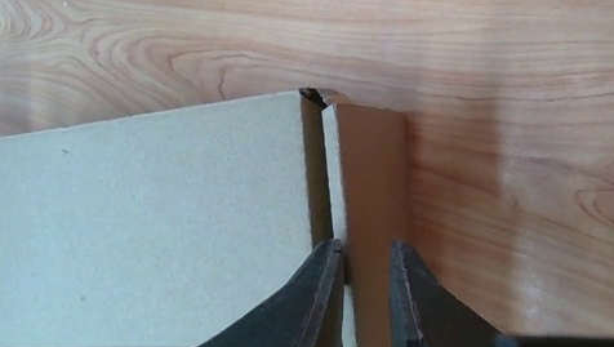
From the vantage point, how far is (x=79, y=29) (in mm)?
346

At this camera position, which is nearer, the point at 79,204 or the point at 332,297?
the point at 332,297

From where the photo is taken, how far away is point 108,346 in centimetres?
21.3

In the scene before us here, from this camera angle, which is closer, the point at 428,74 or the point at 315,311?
the point at 315,311

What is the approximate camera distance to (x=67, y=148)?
218 millimetres

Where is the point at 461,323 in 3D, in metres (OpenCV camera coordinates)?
(0.025, 0.024, 0.086)

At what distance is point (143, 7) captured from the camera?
30.1 cm

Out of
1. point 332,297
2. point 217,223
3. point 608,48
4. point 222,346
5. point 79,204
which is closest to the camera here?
point 222,346

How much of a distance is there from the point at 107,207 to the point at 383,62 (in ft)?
0.372

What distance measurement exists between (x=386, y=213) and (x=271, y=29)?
10.6cm

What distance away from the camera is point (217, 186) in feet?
0.583

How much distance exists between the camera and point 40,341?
0.234 metres

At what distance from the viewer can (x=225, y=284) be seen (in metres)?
0.179

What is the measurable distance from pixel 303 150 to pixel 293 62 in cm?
8.7

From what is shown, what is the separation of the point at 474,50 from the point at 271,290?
3.99 inches

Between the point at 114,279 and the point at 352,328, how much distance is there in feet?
0.336

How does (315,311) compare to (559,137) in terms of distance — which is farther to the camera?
(559,137)

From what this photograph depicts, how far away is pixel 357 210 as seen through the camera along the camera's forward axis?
16.0 centimetres

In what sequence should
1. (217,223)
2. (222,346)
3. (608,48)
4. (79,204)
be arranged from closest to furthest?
(222,346) → (608,48) → (217,223) → (79,204)

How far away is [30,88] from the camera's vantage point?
1.287 feet

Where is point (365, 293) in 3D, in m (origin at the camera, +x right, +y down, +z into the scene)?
(0.017, 0.034, 0.154)

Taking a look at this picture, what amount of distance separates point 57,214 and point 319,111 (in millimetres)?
123

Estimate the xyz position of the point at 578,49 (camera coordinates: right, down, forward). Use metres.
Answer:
(0.081, -0.037, 0.158)
